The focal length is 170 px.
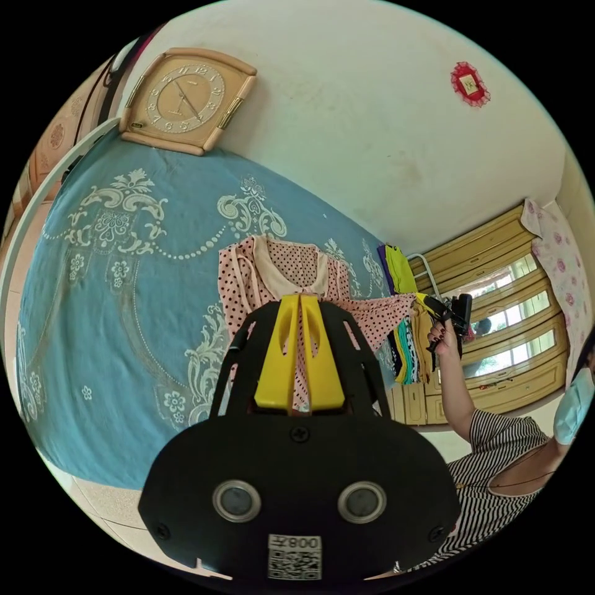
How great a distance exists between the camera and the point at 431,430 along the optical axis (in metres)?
1.016

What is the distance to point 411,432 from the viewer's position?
0.144 feet

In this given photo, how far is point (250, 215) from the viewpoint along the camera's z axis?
39.9 centimetres

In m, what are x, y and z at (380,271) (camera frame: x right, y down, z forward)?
(0.426, -0.167, 0.868)

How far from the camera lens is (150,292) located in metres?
0.212

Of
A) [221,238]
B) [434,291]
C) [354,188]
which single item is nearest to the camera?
[221,238]

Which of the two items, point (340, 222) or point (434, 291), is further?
point (434, 291)

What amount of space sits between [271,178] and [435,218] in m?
1.076

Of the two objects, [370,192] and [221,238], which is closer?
[221,238]

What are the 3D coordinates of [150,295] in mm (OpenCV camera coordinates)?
(-235, -11, 212)

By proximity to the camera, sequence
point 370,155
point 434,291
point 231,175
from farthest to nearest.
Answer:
point 434,291 > point 370,155 > point 231,175

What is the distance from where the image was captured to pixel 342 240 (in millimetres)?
680

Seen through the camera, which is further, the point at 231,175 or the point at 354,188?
the point at 354,188

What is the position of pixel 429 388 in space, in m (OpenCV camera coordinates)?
(1.148, 0.773, 1.186)

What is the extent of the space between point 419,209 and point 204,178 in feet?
3.549

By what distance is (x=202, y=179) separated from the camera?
0.331 metres

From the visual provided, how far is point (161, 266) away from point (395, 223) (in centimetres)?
115.7

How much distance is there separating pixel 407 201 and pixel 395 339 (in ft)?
2.395

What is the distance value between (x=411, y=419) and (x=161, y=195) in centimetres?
216.5

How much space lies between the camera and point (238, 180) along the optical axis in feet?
1.338

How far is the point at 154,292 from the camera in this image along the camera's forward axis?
0.217 meters

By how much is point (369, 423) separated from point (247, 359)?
0.190 ft

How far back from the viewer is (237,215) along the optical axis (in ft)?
1.224
